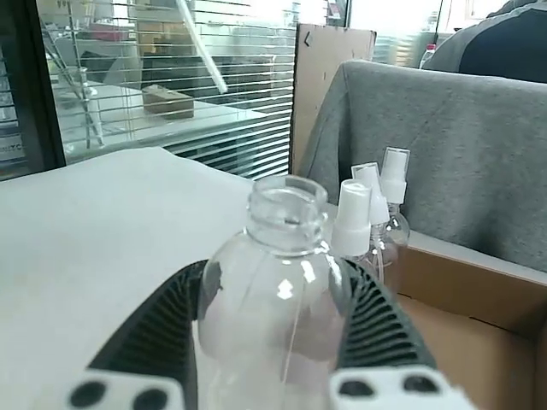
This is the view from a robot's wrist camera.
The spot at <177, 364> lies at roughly 3 inches from the camera.
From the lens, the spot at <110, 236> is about 17 inches away.
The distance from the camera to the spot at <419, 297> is 14 inches.
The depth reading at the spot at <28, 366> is 10 inches.
